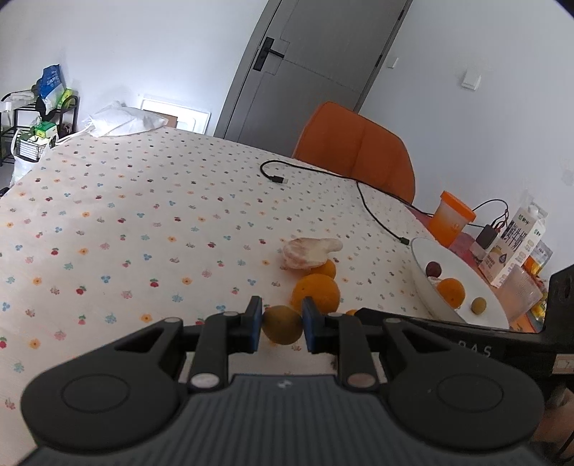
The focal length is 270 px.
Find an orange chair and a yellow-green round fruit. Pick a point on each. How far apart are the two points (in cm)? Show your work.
Orange chair: at (353, 150), depth ≈ 81.8 cm
Yellow-green round fruit: at (281, 325), depth ≈ 12.3 cm
Offset across the image ≈ 40.2 cm
Depth offset = 81.8 - 12.3 = 69.5 cm
Total distance = sqrt(offset across the image^2 + depth offset^2) = sqrt(40.2^2 + 69.5^2) = 80.3 cm
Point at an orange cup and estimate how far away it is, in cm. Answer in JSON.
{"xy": [450, 219], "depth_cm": 51.2}
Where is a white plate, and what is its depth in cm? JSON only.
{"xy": [422, 283], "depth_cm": 28.0}
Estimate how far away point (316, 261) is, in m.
0.220
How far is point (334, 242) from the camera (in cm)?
27.7
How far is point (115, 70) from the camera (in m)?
1.150
